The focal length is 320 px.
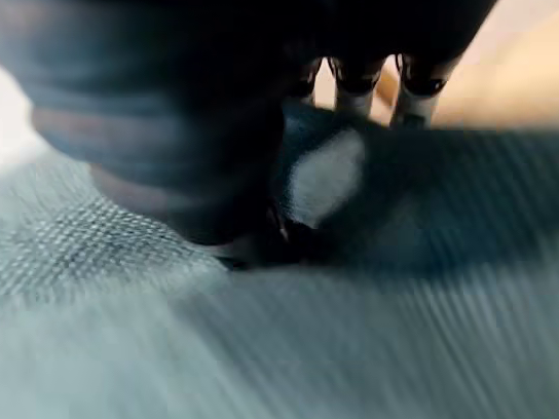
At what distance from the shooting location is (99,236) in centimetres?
8.4

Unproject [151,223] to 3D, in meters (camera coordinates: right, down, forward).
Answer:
(-0.037, 0.004, 0.093)

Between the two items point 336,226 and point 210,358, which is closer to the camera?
point 210,358

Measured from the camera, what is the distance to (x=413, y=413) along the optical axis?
0.270 ft

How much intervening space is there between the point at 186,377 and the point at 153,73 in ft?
0.19

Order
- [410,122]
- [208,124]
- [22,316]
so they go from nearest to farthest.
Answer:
1. [208,124]
2. [22,316]
3. [410,122]

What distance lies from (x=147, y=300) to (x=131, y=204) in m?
0.03

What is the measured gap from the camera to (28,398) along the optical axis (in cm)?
6.6

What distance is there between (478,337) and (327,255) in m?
0.05

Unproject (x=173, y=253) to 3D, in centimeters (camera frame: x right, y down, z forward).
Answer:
(-3.0, 1.2, 9.0)

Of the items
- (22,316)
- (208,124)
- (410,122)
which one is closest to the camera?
(208,124)

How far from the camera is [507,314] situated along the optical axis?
0.288 ft

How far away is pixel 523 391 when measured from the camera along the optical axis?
0.277 feet

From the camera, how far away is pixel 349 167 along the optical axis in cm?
9.2

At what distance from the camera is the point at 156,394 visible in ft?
0.21

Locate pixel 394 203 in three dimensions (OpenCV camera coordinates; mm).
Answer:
(31, -2, 88)

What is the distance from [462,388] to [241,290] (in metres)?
0.07

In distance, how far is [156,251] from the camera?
0.09 m

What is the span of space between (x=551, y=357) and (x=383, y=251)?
5.7 centimetres

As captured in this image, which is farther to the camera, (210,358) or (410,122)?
(410,122)

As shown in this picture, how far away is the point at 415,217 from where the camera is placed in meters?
0.09

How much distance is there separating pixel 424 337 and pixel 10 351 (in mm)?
103
